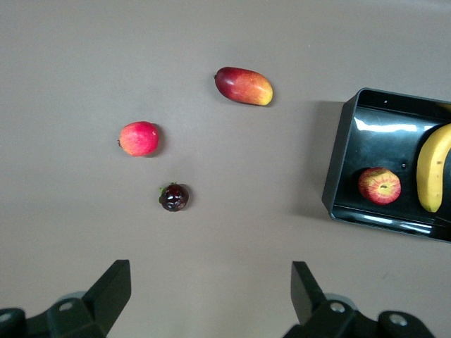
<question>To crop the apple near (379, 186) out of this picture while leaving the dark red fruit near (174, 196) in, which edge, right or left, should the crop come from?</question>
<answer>Right.</answer>
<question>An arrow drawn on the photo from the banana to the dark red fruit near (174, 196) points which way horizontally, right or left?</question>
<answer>Left.</answer>
